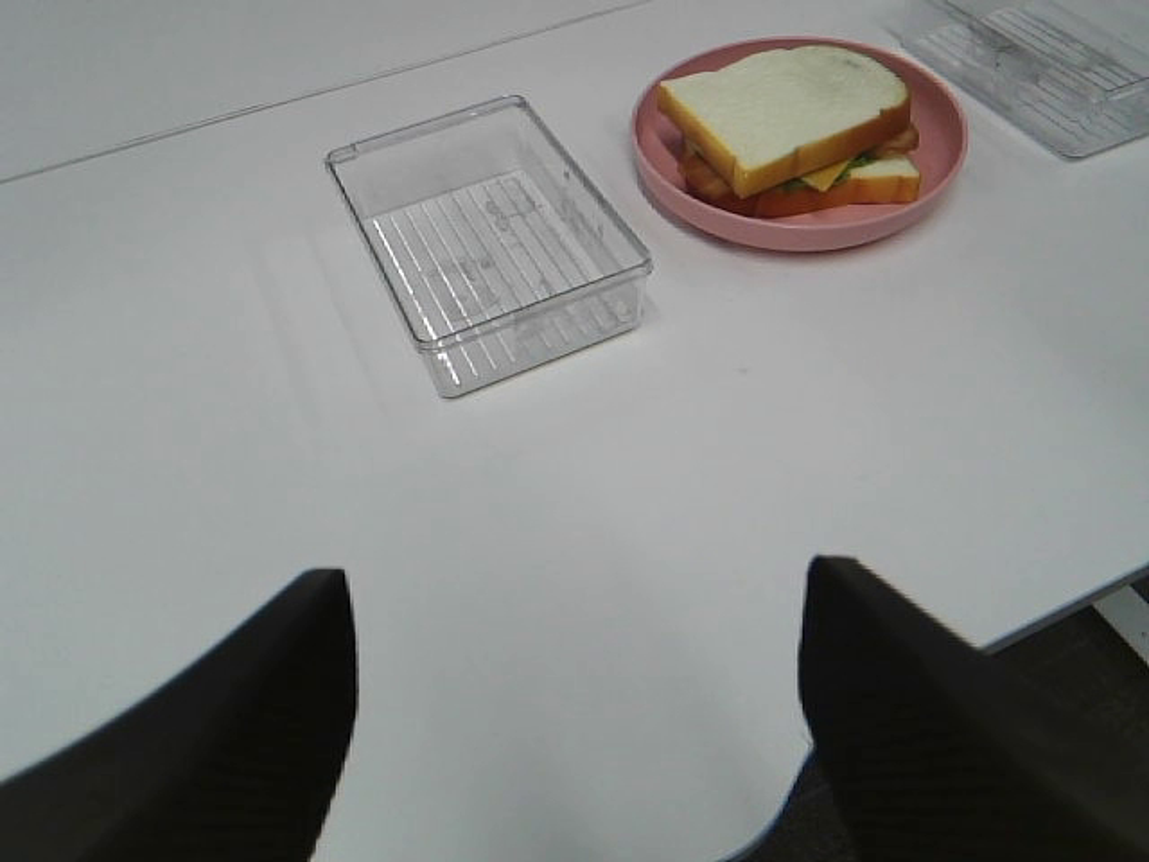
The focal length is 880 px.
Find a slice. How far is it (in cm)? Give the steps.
Pixel: (780, 115)
Opposite edges: (694, 142), (900, 79)
Size in pixels = √((900 - 694)² + (142 - 79)²) = 215 px
Actual size ≈ 13.2 cm
Depth = focal length · actual size / size in pixels = 880 · 13.2 / 215 = 54.0 cm
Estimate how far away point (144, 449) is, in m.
0.466
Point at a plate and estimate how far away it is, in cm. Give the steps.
Pixel: (859, 223)
Opposite edges: (634, 144), (966, 144)
Size in pixels = 966 - 634 = 332 px
Actual size ≈ 20.4 cm
Depth = focal length · actual size / size in pixels = 880 · 20.4 / 332 = 54.1 cm
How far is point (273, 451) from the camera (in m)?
0.460
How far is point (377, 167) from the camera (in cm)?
56.5
